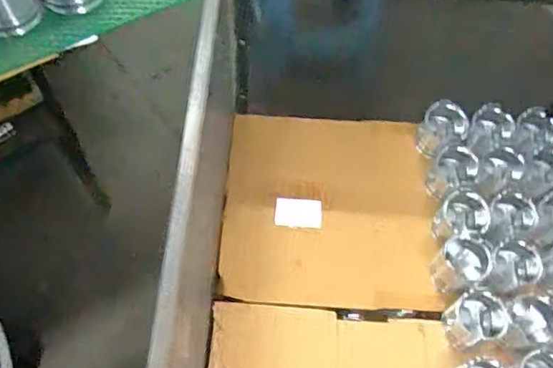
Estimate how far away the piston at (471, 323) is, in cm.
92.3
